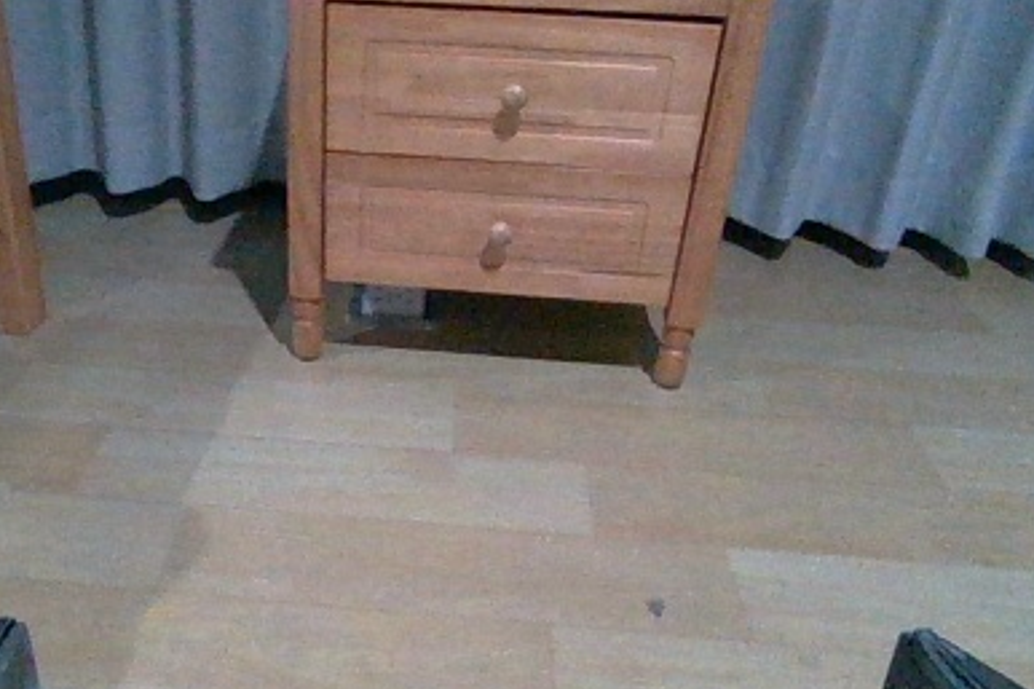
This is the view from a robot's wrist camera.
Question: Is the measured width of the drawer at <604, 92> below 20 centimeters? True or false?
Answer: True

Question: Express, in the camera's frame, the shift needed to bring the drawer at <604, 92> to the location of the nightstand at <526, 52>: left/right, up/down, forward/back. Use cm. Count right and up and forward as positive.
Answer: [-7.4, 3.5, -0.8]

